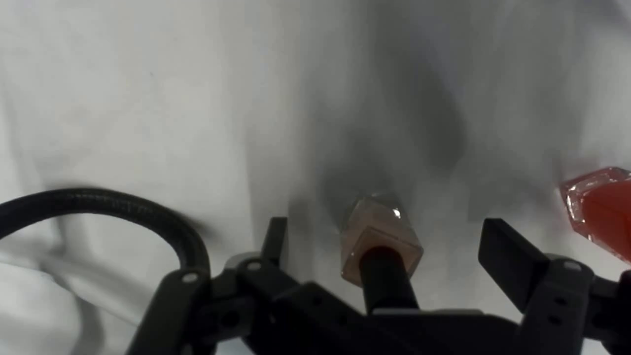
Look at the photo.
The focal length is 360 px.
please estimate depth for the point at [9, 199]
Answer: 20.1 centimetres.
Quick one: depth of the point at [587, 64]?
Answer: 16.2 centimetres.
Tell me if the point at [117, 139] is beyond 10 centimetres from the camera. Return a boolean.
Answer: True
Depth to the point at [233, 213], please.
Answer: 19.4 centimetres.
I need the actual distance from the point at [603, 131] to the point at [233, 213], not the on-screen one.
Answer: 18.4 centimetres.
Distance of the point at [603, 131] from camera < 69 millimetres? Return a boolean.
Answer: False
